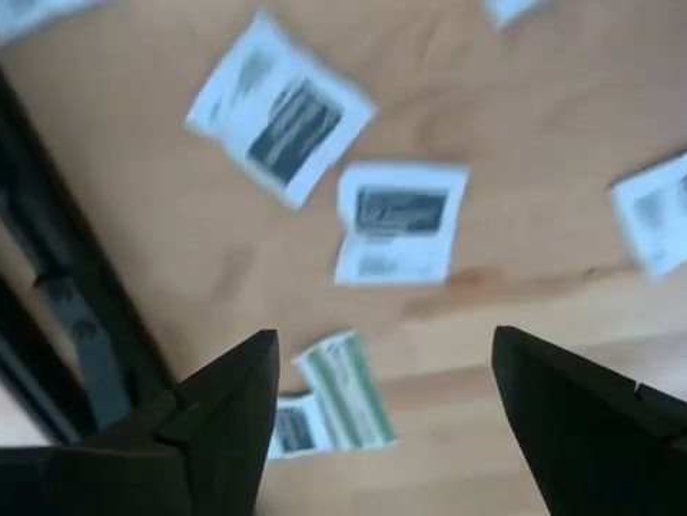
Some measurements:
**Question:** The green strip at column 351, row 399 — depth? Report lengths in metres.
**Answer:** 0.249 meters.

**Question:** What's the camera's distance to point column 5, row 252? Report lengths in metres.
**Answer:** 0.204 meters.

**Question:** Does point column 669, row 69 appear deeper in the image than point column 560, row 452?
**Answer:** Yes.

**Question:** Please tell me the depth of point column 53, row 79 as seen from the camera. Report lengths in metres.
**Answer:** 0.168 meters.

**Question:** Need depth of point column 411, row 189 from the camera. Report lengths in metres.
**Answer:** 0.188 meters.

